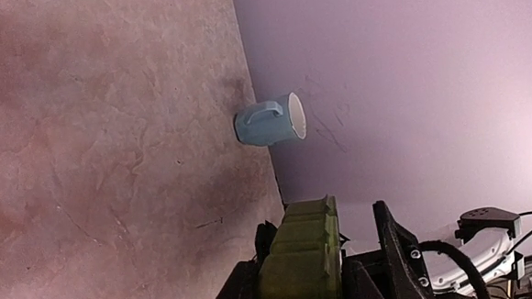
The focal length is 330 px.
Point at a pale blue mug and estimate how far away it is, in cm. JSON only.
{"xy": [268, 123], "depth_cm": 53.5}
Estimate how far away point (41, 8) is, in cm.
23.4
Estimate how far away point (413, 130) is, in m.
0.686
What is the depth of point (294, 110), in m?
0.558
